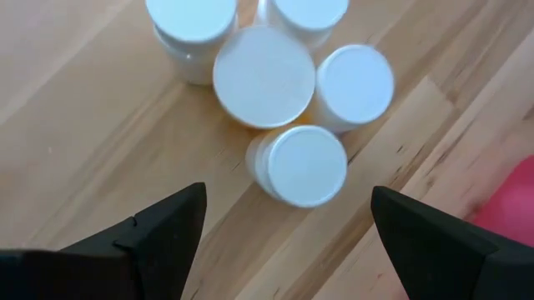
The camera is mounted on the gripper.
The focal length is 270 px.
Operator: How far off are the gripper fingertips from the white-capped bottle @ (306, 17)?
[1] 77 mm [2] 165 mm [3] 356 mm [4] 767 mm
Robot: 1
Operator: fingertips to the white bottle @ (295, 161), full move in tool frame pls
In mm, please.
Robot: 1 mm right; 12 mm up; 10 mm forward
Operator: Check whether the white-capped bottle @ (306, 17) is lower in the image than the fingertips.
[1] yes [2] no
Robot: 2
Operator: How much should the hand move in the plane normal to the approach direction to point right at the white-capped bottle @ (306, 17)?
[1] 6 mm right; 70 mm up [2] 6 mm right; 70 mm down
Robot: 1
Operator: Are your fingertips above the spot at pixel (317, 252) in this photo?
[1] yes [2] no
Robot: 1
